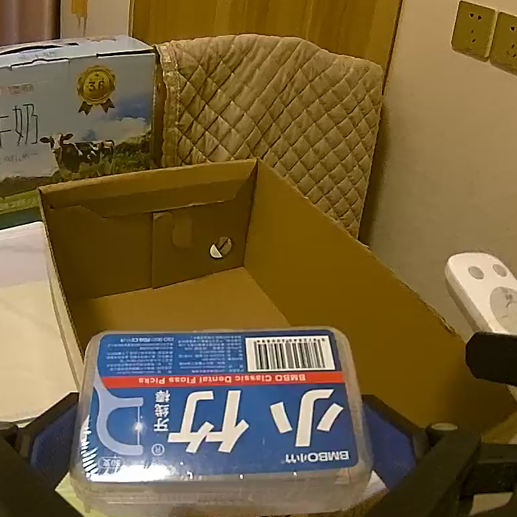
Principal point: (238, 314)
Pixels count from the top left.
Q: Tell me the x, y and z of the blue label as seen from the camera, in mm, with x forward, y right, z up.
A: 129, 0, -34
